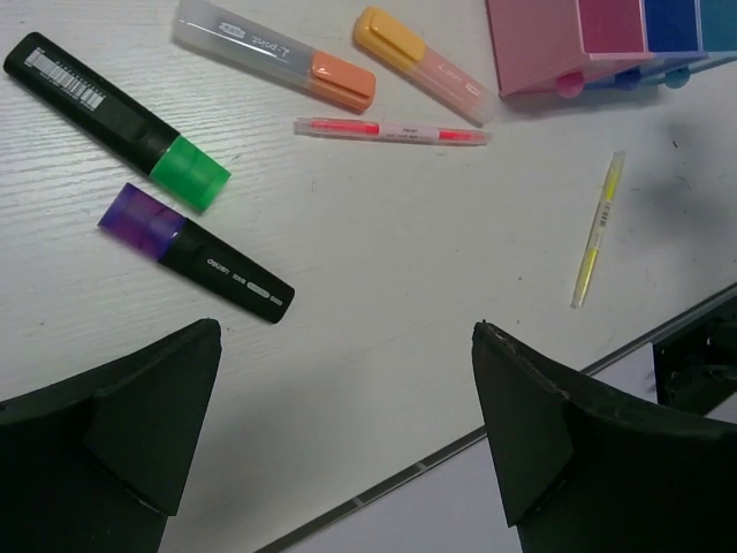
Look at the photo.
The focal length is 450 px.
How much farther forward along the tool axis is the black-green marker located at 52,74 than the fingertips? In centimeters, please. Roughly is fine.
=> about 12 centimeters
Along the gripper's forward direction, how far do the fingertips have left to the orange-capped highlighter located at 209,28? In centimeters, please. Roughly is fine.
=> about 17 centimeters
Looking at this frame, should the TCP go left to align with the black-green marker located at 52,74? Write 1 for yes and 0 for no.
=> 1
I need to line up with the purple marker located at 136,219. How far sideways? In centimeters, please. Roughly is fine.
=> left: 10 centimeters
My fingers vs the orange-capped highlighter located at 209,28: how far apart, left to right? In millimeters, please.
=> left: 74 millimeters
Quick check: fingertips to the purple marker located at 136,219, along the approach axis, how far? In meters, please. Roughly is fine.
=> about 0.08 meters
